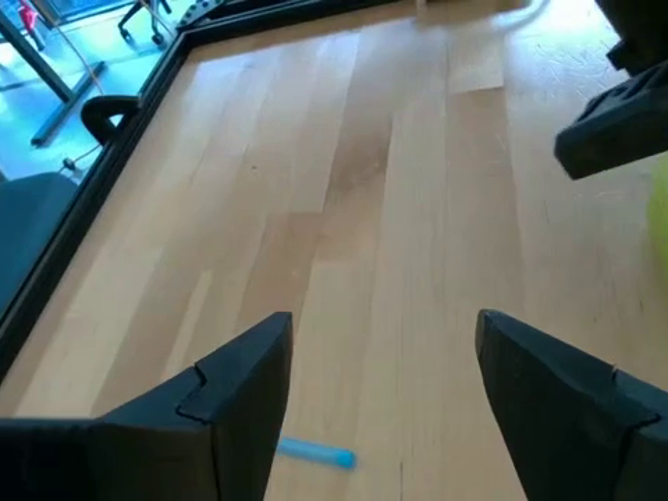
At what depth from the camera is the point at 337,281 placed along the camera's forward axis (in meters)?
0.314

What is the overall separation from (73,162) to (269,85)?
7.614 feet

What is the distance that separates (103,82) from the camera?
2.913m

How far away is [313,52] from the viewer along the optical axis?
1.698 feet

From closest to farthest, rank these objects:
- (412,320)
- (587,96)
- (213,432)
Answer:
1. (213,432)
2. (412,320)
3. (587,96)

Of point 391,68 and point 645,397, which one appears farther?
point 391,68

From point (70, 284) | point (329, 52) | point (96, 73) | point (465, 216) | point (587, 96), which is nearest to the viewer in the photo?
point (465, 216)

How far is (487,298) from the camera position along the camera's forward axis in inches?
10.81

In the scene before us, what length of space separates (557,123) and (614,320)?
0.170 metres

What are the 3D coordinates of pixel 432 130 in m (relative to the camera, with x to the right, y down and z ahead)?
(0.082, -0.101, 0.381)

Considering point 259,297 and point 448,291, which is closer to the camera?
point 448,291

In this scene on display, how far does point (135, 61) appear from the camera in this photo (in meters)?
2.971

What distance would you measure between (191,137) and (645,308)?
1.415 ft

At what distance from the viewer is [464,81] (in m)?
0.408

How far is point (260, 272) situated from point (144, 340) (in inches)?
3.94

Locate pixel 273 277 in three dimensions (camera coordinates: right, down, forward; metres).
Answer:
(-0.045, 0.020, 0.333)

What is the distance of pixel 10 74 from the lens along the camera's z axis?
11.256 feet

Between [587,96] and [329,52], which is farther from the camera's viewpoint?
[329,52]

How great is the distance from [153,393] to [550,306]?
0.807ft

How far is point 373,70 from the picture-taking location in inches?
18.14

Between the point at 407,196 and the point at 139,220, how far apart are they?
0.823ft

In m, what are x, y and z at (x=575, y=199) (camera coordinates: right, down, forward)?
(0.160, -0.034, 0.299)

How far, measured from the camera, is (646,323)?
0.240 m
